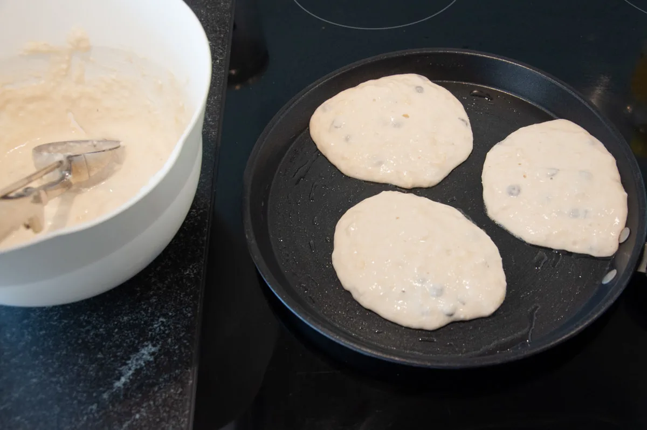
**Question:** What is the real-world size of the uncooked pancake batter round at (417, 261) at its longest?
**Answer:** Approximately 11.7 cm.

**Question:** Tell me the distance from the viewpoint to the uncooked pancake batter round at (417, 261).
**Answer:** Approximately 48.5 cm.

